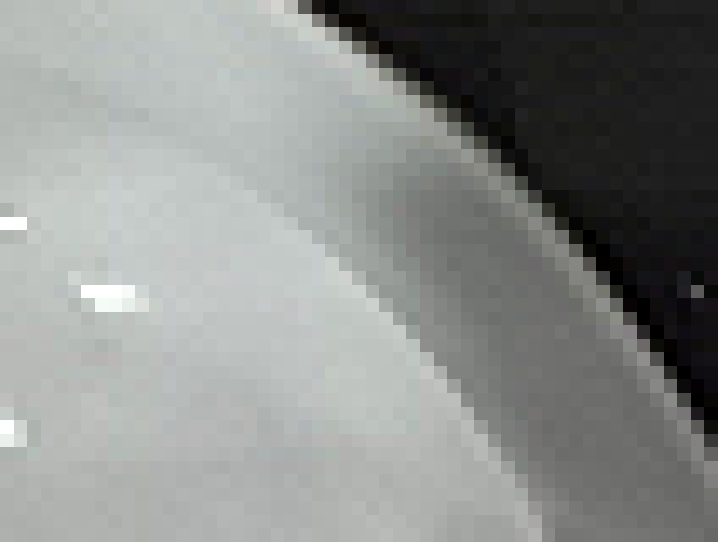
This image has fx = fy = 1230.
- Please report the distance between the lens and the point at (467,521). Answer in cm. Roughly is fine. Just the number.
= 16
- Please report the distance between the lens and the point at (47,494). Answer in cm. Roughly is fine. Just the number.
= 18
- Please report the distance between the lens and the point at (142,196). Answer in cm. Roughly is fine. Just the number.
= 16
